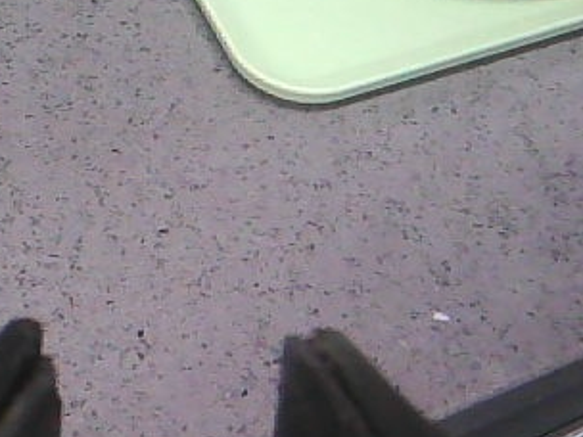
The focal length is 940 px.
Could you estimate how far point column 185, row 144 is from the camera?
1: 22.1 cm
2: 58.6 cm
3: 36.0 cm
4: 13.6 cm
3
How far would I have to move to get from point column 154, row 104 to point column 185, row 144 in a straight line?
2.3 cm.
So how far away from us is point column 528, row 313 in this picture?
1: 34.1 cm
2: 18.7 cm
1
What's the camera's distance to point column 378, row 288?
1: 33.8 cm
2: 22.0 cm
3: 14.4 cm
1
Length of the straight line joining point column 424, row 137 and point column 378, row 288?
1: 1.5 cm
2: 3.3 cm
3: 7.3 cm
3
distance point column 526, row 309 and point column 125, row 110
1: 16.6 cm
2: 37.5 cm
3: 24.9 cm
1
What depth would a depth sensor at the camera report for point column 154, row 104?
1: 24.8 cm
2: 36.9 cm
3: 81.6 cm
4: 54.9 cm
2
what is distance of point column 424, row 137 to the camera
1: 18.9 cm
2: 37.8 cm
2
